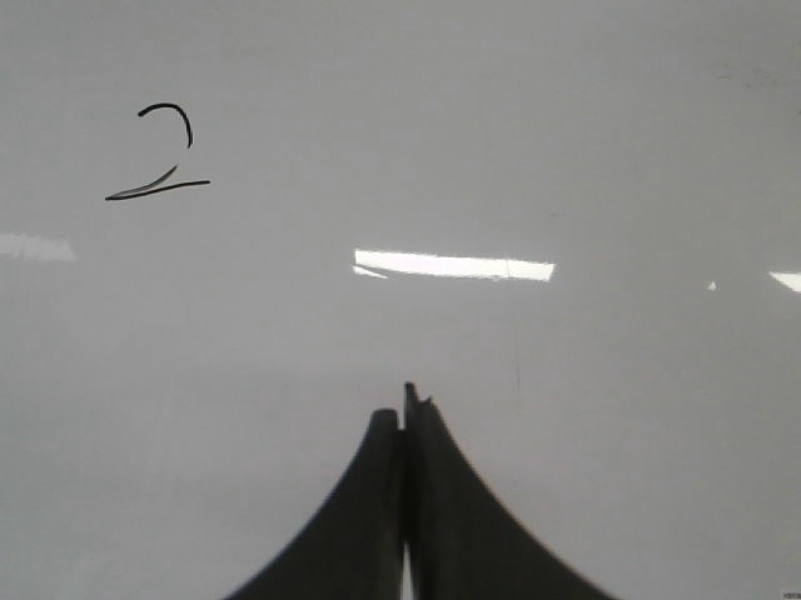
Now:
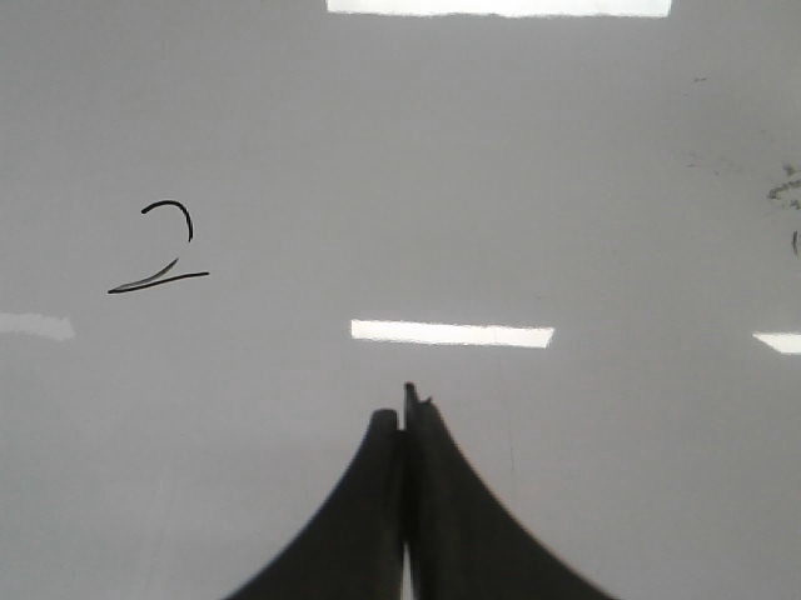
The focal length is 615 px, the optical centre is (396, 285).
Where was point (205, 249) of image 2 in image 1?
[205, 156]
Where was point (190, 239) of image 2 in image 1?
[190, 145]
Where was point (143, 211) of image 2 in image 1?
[139, 114]
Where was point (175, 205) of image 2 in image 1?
[173, 108]
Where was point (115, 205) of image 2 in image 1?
[109, 107]
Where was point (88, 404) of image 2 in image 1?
[88, 313]
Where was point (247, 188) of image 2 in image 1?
[248, 91]
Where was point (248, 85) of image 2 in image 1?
out of view
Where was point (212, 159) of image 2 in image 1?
[211, 58]
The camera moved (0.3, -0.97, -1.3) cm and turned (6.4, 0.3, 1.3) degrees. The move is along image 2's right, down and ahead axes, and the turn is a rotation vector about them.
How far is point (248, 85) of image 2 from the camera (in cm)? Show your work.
Same point in image 1: out of view, so can't triangulate
Estimated depth ≈ 40.4 cm
